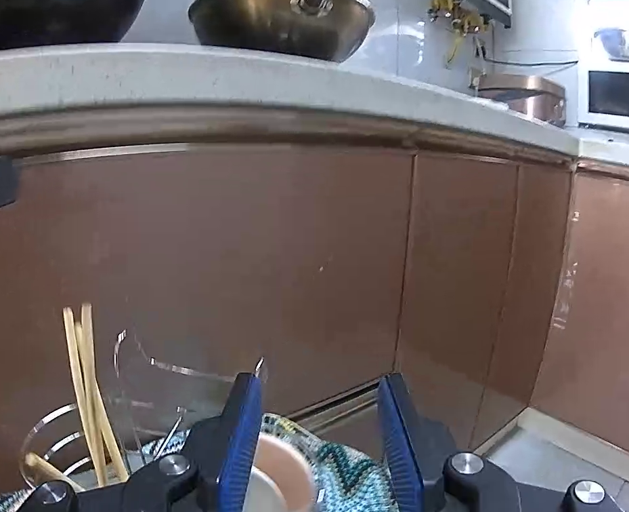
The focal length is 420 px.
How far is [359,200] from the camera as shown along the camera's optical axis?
0.44 meters

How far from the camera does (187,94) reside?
0.30m

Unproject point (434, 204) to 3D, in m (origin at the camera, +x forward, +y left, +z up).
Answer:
(0.522, -0.155, 0.068)

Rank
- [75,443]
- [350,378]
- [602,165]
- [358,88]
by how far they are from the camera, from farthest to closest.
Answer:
[602,165] → [350,378] → [358,88] → [75,443]

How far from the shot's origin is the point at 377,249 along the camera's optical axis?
1.566ft

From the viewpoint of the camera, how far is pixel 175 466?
7.6 centimetres

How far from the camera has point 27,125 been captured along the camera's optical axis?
9.37 inches

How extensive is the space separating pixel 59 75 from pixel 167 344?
24.1cm

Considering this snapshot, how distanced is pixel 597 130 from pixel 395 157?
1.18 m

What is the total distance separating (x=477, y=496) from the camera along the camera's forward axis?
0.07 metres

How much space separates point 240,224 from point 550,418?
1008 mm

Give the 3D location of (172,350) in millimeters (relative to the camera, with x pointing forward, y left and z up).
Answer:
(351, 127, -83)

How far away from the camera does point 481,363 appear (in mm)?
723

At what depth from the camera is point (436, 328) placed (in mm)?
592

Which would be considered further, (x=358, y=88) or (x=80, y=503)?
(x=358, y=88)

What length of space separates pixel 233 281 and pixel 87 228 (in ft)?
0.47

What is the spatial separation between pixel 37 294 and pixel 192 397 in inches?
7.03

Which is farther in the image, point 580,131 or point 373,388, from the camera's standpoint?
point 580,131

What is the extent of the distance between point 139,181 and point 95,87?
0.08m

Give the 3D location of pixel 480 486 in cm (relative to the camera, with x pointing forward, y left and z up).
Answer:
(6.8, -3.3, -4.5)

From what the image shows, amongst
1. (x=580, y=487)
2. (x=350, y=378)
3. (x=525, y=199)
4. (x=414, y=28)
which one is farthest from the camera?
(x=414, y=28)

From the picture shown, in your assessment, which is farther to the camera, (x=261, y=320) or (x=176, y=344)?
(x=261, y=320)

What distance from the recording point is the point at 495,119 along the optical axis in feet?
1.84
